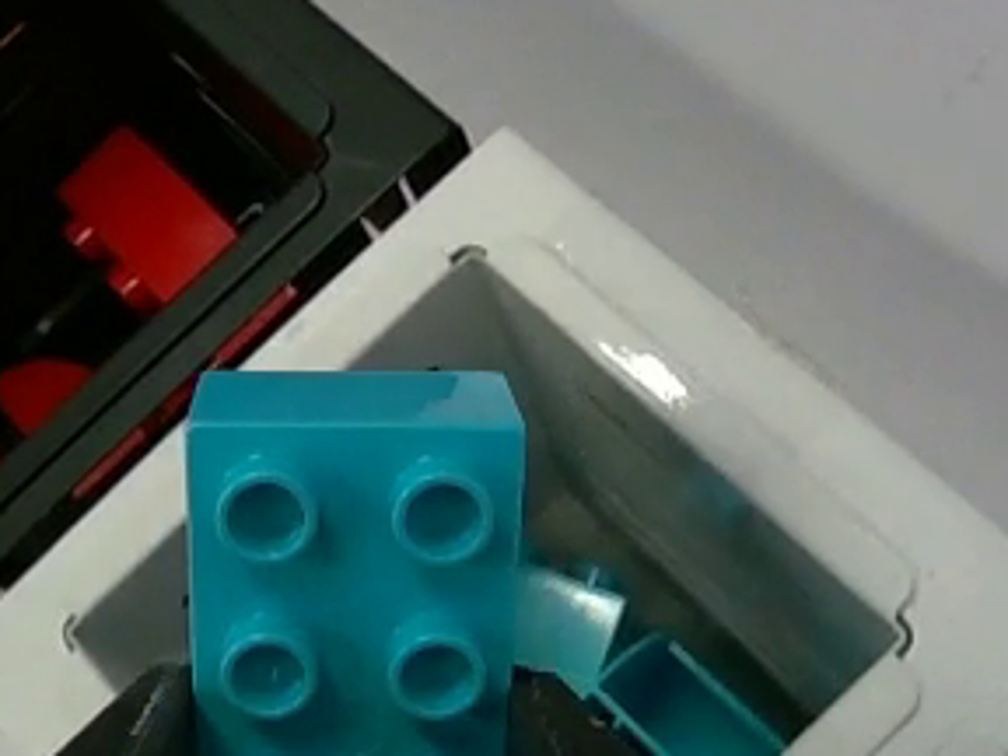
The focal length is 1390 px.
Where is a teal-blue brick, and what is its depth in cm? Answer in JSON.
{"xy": [355, 495], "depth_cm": 12.8}
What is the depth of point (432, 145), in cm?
19.1
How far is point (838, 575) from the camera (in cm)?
16.0
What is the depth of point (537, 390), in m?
0.209
